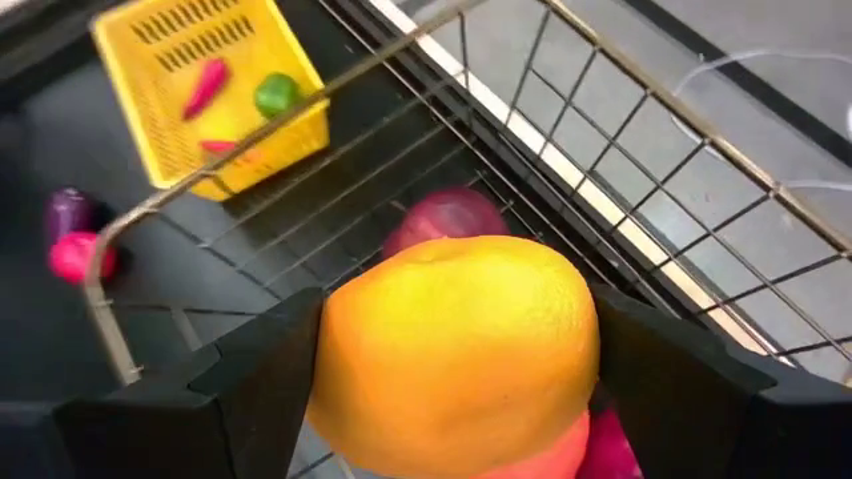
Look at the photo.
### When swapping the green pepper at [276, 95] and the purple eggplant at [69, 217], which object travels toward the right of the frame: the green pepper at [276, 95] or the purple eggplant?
the purple eggplant

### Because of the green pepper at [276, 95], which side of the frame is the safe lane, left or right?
right

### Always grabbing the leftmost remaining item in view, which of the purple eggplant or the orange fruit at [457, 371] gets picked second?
the orange fruit

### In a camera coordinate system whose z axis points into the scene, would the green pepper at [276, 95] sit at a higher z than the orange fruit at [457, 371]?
yes

